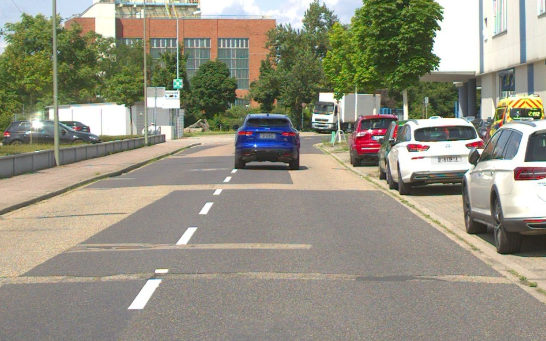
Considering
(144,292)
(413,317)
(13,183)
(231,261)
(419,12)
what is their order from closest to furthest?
(413,317), (144,292), (231,261), (13,183), (419,12)

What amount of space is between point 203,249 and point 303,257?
1389 mm

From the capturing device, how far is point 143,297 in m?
12.5

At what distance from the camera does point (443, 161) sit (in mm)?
28956

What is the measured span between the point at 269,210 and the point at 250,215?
1166 mm

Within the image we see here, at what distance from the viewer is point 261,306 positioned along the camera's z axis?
11818 millimetres

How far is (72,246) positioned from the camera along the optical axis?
1795 centimetres

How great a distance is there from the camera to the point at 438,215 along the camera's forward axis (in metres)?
23.8

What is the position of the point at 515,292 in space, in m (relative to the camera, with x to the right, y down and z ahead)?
(2.15, 1.07, 13.40)

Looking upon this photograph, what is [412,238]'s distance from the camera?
61.7 ft

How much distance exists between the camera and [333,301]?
487 inches

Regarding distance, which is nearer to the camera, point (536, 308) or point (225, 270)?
point (536, 308)

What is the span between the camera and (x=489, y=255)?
17.2m

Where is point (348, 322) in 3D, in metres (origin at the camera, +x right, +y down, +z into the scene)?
(0.55, 1.11, 11.13)

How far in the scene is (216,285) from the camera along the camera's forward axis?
13.4 m

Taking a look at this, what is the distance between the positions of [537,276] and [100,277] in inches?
168

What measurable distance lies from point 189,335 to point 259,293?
8.02ft

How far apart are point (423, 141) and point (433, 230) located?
9.03 metres

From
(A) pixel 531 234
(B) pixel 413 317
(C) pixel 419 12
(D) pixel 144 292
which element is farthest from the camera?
(C) pixel 419 12

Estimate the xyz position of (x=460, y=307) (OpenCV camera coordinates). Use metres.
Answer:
(1.51, 1.09, 12.16)

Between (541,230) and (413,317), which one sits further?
(541,230)

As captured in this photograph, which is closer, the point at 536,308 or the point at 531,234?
the point at 536,308

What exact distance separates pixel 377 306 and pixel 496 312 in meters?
0.95
